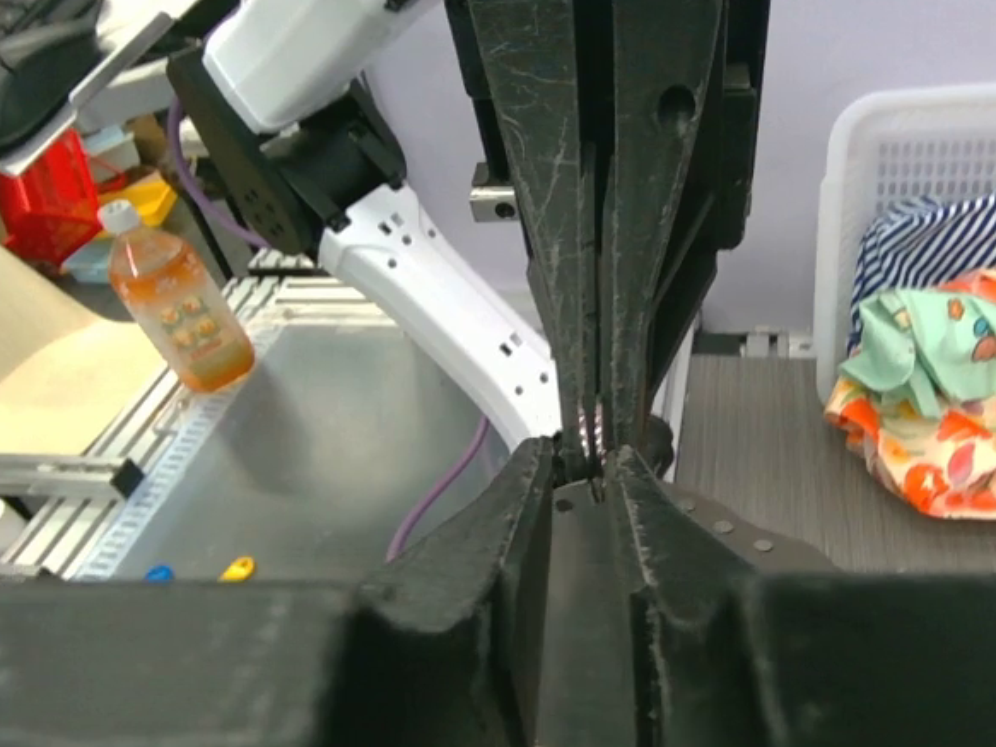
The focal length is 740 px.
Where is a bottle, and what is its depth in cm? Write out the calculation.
Position in the image: (169, 293)
Opposite edges: (110, 203), (229, 382)
Size in the image = √((229 - 110)² + (382 - 203)²) = 215 px
Real size ≈ 20.0 cm
Distance = focal length · real size / size in the image = 740 · 20.0 / 215 = 68.8 cm
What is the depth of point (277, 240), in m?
0.448
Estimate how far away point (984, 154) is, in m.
0.554
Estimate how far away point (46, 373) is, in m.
1.437
